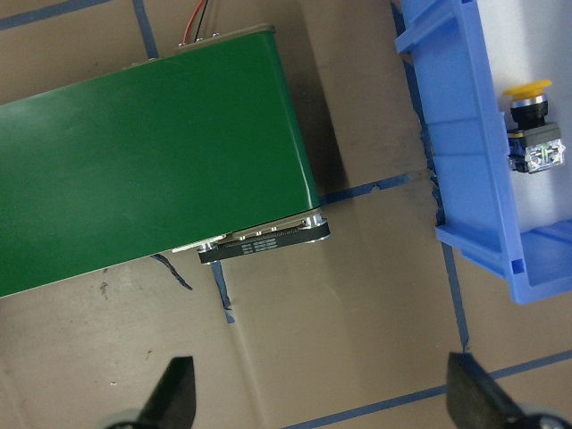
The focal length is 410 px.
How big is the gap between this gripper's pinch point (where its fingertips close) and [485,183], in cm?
22.1

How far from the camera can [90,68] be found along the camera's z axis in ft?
1.294

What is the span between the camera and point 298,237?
0.357 m

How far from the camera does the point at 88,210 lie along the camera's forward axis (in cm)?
34.5

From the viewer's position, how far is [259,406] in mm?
453

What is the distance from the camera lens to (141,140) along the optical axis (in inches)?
13.32

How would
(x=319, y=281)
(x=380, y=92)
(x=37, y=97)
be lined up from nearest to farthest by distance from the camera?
(x=37, y=97)
(x=380, y=92)
(x=319, y=281)

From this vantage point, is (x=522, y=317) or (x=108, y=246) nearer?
(x=108, y=246)

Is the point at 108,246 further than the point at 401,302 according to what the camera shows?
No

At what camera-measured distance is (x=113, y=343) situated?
1.430 ft

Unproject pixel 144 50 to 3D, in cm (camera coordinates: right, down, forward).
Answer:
(-14.0, -15.4, 39.4)

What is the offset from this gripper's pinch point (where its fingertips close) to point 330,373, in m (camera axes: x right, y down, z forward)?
(0.032, 0.116, 0.291)

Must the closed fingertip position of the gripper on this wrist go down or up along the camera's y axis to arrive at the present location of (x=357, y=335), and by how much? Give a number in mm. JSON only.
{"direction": "down", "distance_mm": 74}

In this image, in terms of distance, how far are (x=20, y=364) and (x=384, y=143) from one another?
44.6 cm

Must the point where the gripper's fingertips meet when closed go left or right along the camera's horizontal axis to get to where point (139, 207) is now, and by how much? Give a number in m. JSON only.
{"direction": "left", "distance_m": 0.138}

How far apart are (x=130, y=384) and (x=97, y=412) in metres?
0.049

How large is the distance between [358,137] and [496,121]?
0.151 m

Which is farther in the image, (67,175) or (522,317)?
(522,317)

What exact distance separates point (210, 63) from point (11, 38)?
21.3 centimetres

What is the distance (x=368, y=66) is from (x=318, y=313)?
0.845 ft

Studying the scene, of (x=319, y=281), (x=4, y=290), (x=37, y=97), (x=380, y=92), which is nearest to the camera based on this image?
(x=37, y=97)

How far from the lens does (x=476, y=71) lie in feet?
0.910

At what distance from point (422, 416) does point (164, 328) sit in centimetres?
30.2

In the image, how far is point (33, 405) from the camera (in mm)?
441

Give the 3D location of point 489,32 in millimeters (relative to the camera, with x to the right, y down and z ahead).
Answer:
(183, -165, 380)

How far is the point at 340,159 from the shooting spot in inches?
16.40

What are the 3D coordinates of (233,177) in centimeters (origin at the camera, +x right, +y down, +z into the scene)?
(-4.8, -2.9, 34.6)
